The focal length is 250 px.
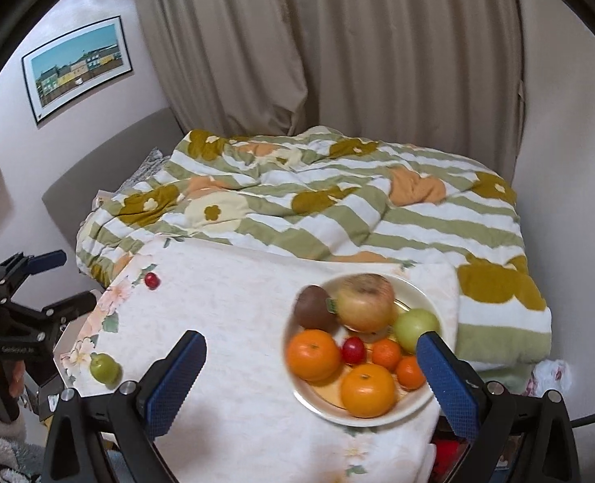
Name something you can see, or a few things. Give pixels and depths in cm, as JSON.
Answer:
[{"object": "counter", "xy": [236, 323], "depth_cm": 34.2}, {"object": "matt floral cloth", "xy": [243, 392], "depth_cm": 26.3}, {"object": "bowl", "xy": [414, 405], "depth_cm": 18.8}]

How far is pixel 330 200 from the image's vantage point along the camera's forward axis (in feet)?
2.557

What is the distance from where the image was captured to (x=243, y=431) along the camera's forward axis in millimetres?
224

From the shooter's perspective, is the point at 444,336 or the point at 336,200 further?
the point at 336,200

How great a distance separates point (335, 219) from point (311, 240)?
0.295 feet

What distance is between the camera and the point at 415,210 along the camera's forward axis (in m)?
0.742

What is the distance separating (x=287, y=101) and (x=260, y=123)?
254 mm

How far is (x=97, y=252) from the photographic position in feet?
2.963

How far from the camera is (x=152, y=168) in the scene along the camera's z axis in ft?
4.307

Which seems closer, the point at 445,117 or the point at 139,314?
the point at 139,314

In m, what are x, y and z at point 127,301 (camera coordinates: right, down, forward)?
(-0.350, 0.113, 0.416)

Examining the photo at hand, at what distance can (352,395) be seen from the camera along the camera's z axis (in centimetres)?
20.0

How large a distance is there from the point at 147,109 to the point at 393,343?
1919 millimetres

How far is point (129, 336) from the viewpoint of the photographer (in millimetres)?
351

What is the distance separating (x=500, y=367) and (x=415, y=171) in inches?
31.01

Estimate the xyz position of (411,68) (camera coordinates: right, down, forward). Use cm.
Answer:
(52.5, -84.7, 89.5)

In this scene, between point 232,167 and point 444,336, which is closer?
point 444,336

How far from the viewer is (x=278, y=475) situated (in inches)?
7.05
